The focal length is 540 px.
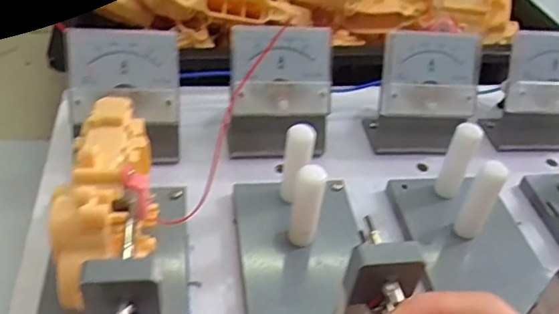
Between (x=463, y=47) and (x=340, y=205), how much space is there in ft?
0.439

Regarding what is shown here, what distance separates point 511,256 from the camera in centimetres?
31.2

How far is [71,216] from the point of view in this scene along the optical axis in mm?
211

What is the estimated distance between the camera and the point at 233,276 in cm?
28.6

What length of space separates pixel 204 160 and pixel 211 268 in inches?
3.58

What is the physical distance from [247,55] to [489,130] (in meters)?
0.189

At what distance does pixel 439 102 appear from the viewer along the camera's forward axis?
0.358 metres

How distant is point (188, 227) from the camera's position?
311 millimetres

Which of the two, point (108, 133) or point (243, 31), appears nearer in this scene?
point (108, 133)

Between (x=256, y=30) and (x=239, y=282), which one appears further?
(x=256, y=30)

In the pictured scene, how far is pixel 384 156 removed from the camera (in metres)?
0.369

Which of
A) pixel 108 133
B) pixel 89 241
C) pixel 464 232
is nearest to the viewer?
pixel 89 241

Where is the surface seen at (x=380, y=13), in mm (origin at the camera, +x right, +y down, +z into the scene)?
(93, -132, 493)

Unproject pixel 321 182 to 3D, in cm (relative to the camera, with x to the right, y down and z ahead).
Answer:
(2.1, 1.3, 26.9)

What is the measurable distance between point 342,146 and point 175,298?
15.8 centimetres

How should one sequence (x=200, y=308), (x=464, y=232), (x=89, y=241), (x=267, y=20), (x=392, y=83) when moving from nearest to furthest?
1. (x=89, y=241)
2. (x=200, y=308)
3. (x=464, y=232)
4. (x=392, y=83)
5. (x=267, y=20)

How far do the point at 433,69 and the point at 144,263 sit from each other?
0.246 meters

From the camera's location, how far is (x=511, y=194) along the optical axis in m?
0.356

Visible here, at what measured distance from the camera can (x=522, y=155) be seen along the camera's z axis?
387 millimetres

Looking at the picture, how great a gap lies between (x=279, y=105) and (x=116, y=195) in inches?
5.71

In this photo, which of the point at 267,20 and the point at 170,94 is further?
the point at 267,20

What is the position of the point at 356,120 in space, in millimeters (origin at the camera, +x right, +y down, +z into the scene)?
(57, -27, 396)

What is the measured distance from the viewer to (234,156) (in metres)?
0.354
